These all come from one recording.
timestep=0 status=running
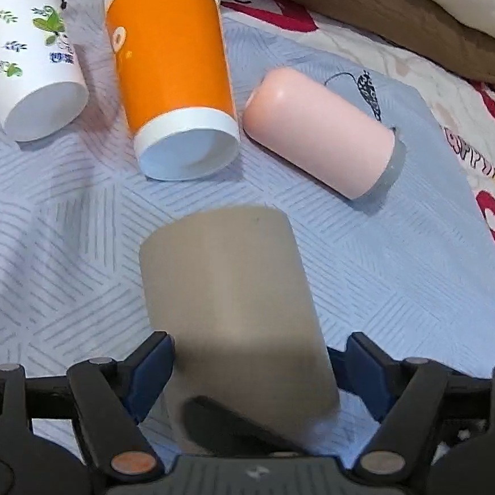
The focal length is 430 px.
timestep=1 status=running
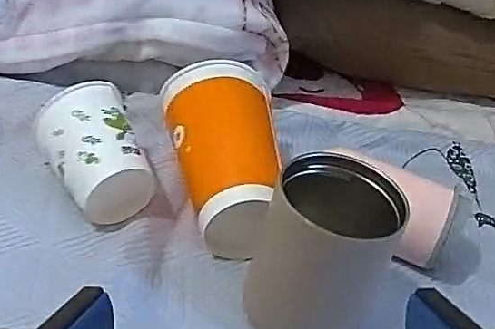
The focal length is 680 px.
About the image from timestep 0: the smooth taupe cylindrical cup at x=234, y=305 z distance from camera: 0.146 metres
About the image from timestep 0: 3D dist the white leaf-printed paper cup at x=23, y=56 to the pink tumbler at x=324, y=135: 0.197 metres
